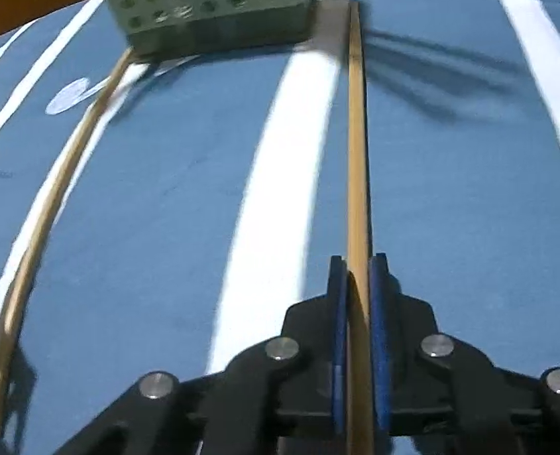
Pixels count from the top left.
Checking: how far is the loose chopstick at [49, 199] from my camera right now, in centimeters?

Roughly 19.4 centimeters

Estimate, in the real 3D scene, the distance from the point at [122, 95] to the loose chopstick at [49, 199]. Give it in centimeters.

Roughly 8.4 centimeters

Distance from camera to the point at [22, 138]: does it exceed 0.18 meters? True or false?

True

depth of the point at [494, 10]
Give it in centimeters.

Roughly 20.2 centimeters

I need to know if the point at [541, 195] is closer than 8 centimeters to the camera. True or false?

False

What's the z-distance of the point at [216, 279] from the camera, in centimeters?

Roughly 14.8 centimeters

